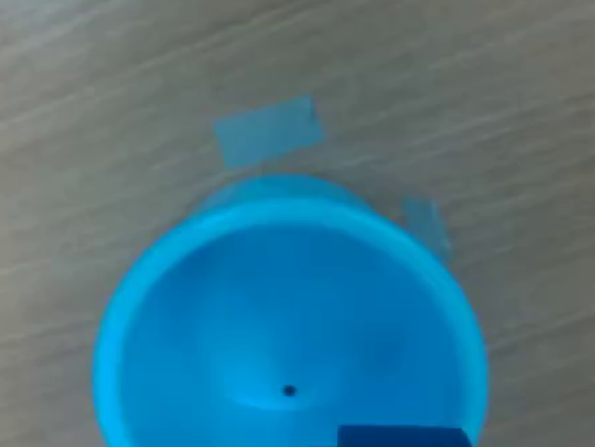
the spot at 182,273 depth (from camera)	26.0 cm
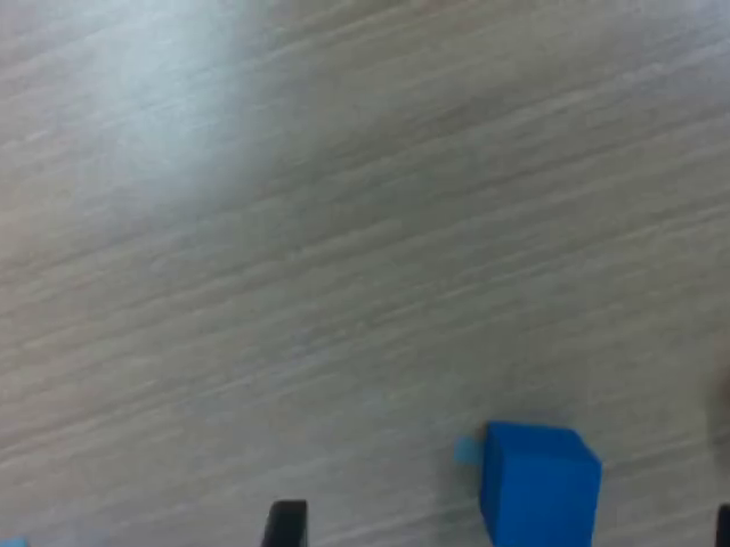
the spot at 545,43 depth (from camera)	18.8 cm
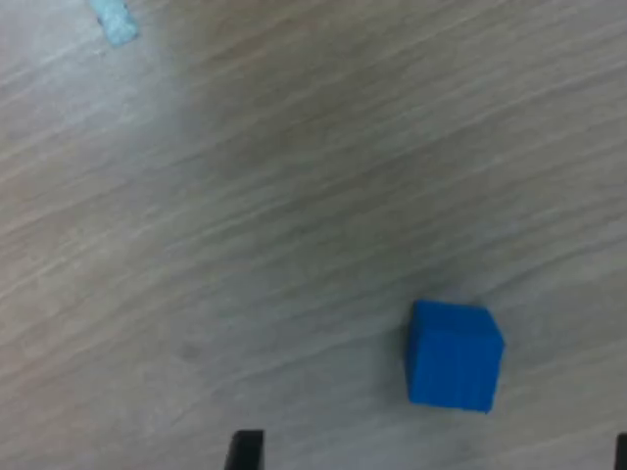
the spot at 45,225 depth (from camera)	21.3 cm
